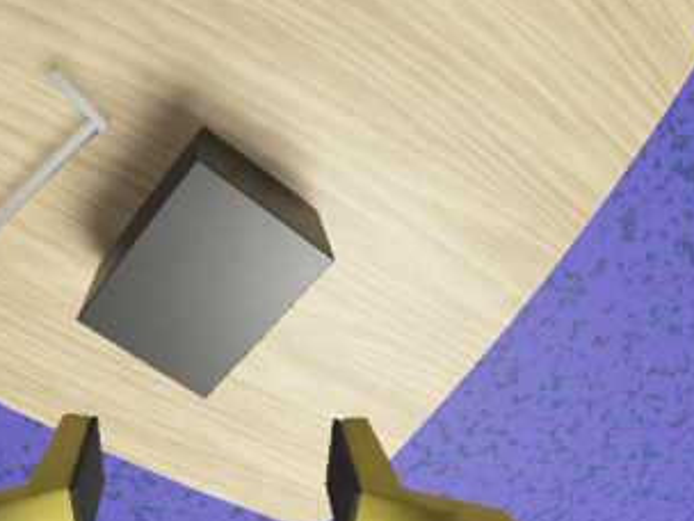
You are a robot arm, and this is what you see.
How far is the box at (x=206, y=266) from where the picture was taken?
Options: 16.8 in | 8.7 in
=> 8.7 in
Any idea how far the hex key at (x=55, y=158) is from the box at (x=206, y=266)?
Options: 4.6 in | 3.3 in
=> 3.3 in
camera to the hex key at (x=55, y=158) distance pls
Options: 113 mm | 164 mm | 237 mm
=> 237 mm
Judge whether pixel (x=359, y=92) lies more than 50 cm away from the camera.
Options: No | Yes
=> No
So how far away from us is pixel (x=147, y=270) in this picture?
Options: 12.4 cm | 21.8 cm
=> 21.8 cm
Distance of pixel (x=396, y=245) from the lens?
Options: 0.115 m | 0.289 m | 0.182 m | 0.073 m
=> 0.289 m
